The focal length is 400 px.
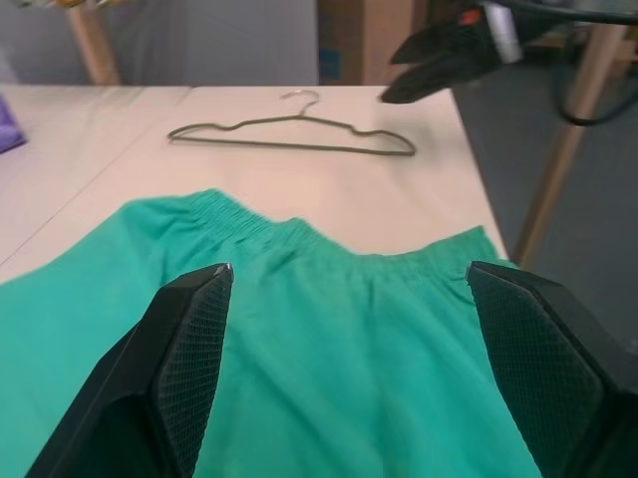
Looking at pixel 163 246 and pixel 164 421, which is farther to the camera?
pixel 163 246

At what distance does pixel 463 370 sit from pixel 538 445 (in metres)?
0.124

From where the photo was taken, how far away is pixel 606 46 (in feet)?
1.706

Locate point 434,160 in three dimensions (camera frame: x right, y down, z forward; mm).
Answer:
(115, -82, 394)

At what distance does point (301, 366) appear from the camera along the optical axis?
0.196 meters

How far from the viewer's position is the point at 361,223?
322 mm

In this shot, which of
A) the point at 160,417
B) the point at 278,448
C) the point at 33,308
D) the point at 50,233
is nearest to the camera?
the point at 160,417

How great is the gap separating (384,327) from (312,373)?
5.3 cm

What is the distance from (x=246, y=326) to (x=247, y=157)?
0.251 metres

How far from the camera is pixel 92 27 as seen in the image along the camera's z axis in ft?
1.992

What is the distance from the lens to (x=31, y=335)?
0.219 meters

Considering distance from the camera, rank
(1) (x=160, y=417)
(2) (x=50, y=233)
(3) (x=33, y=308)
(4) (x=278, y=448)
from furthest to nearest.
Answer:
(2) (x=50, y=233) > (3) (x=33, y=308) > (4) (x=278, y=448) > (1) (x=160, y=417)

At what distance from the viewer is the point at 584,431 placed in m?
0.062

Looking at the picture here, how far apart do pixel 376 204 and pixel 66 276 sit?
236mm

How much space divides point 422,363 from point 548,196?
0.675m

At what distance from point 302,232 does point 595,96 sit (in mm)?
559

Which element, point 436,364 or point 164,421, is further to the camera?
point 436,364

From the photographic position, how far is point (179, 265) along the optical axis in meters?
0.261

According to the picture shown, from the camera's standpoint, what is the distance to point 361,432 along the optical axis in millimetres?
174

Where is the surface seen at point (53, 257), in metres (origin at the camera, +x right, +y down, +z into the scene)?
(-0.210, 0.012, 0.307)

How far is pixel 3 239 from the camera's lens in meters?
0.329

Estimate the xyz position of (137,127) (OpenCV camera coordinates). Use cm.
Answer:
(-23.3, -14.6, 49.8)

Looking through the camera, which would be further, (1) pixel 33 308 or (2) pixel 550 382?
(1) pixel 33 308
